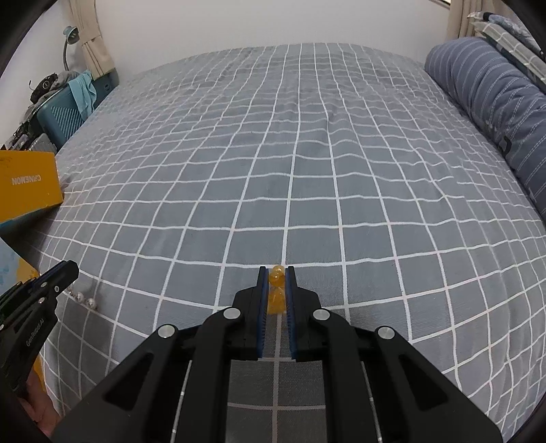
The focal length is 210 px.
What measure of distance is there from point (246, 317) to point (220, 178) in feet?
0.64

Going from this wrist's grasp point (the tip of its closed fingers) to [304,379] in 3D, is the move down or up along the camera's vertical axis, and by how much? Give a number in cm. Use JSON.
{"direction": "down", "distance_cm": 6.8}

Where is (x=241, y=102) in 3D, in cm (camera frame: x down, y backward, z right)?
(-25.7, -39.4, -8.1)

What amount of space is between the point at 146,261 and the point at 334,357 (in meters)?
0.19

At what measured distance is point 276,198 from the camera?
21.5 cm

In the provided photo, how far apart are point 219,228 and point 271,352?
0.12 m

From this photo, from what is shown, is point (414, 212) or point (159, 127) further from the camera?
point (159, 127)

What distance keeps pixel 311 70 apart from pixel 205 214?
0.56 meters

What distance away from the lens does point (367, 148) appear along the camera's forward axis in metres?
0.27

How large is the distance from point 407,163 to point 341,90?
0.30 m

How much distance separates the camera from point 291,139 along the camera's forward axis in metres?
0.29

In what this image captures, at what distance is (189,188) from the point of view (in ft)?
0.77

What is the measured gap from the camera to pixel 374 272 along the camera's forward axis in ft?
0.51

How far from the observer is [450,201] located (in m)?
0.20

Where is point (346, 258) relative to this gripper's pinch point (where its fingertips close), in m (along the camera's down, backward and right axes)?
(-0.007, -0.037, 0.055)

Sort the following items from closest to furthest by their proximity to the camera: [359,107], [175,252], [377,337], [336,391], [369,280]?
[336,391]
[377,337]
[369,280]
[175,252]
[359,107]

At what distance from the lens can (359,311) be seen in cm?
13.7

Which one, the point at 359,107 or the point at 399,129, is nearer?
the point at 399,129

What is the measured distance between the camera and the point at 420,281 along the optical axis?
0.14 m

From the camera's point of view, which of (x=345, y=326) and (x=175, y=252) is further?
(x=175, y=252)

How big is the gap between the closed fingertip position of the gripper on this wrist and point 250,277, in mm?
41

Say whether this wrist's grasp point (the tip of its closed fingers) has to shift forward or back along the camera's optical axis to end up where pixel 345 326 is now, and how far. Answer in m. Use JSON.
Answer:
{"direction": "back", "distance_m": 0.059}

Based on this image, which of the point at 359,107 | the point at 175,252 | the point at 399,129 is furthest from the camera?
the point at 359,107

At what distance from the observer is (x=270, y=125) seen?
319mm

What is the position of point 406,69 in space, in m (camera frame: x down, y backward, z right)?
(-0.545, -0.496, 0.455)

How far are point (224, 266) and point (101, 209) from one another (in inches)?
9.02

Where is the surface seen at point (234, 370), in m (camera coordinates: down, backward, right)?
(0.102, -0.116, -0.031)
